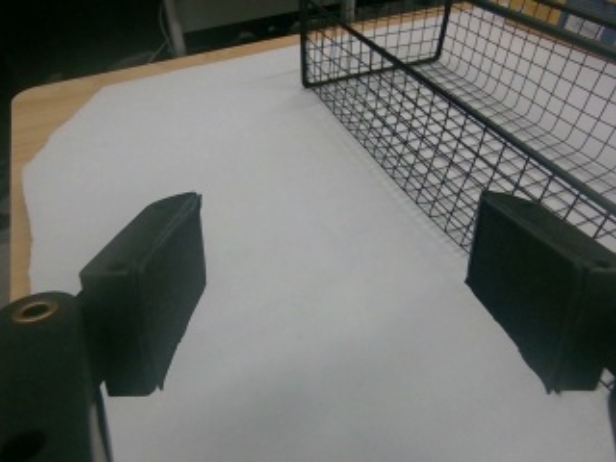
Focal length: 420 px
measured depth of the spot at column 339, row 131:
33 cm.
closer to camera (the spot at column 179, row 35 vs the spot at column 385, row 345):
The spot at column 385, row 345.
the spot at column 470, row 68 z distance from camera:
40 cm.
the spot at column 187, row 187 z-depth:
28 cm.
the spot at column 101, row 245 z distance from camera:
24 cm.
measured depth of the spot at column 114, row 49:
157 cm.
